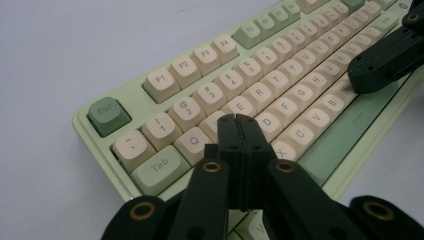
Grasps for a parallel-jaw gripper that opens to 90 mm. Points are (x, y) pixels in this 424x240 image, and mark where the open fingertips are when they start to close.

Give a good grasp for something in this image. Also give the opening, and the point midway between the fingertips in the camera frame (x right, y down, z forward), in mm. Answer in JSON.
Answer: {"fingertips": [[77, 137], [138, 100]], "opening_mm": 40, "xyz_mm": [-61, -1, 129]}

